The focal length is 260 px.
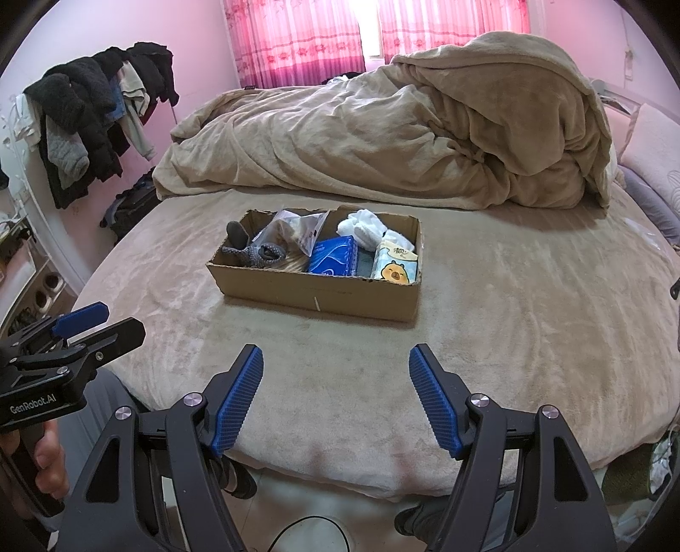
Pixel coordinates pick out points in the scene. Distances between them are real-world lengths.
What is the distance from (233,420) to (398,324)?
0.793 feet

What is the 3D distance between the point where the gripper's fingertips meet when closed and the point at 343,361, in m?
0.153

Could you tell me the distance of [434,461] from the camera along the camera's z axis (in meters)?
0.191

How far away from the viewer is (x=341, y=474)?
0.672ft

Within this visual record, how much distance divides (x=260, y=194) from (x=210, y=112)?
401 mm

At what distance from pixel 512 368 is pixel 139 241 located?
0.764 meters

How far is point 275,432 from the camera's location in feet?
0.757

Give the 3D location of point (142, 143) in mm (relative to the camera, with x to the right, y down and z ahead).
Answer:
(-1210, -846, 1145)

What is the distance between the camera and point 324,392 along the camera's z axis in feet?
0.827

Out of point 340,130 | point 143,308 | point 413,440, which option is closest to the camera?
point 413,440

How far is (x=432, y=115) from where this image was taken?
39.8cm

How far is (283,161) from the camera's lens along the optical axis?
1.669 ft

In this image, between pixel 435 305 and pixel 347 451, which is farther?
pixel 435 305

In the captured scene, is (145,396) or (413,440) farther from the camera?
(145,396)

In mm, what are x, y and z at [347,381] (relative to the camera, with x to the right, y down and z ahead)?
(12, 107, 257)

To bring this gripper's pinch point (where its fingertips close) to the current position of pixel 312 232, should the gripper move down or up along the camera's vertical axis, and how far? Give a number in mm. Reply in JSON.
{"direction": "up", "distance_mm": 93}

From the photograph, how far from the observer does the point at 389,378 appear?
25.4cm

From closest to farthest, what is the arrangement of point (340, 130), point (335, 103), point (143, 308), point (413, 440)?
point (413, 440) < point (143, 308) < point (340, 130) < point (335, 103)

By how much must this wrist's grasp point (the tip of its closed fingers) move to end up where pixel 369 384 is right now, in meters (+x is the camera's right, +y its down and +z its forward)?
(0.034, 0.073, 0.123)

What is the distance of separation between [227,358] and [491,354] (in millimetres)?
309

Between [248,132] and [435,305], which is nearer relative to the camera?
[435,305]

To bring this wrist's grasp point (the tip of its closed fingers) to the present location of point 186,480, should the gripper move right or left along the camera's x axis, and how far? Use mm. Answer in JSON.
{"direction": "left", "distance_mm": 39}

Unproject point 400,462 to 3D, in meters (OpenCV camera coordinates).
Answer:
(0.061, 0.174, 0.198)

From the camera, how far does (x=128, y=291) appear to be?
1.272 ft

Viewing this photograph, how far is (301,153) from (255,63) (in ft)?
8.843

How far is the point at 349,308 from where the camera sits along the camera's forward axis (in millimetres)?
297

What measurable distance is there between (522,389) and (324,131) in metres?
0.534
